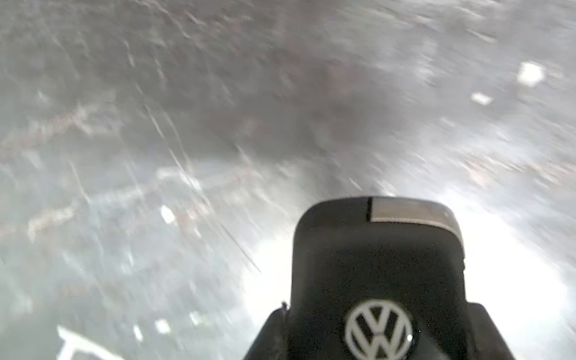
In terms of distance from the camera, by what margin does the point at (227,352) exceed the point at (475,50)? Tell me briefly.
Roughly 4.1 cm farther from the camera.

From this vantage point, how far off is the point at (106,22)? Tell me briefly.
I'd say 11.7 cm.

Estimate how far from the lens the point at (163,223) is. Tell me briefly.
That's 13.8 cm.

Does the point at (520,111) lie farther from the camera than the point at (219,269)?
no

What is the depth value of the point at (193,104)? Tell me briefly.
About 12.4 cm from the camera.

